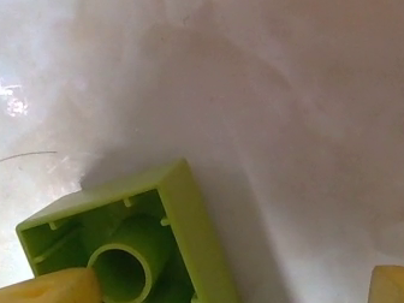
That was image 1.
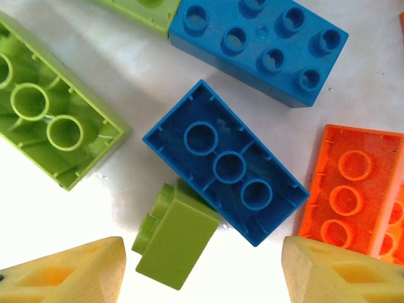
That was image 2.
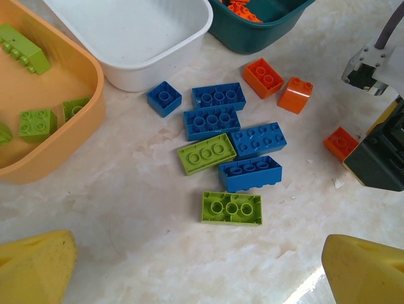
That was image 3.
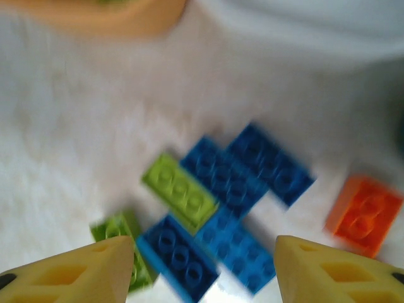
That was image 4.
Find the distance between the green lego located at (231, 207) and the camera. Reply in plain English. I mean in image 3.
10.6in, roughly.
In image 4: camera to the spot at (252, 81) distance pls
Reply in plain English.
8.2in.
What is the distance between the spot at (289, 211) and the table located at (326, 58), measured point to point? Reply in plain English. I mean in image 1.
Roughly 1.4in.
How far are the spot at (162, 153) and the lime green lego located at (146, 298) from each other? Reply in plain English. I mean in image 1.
My estimate is 1.2in.
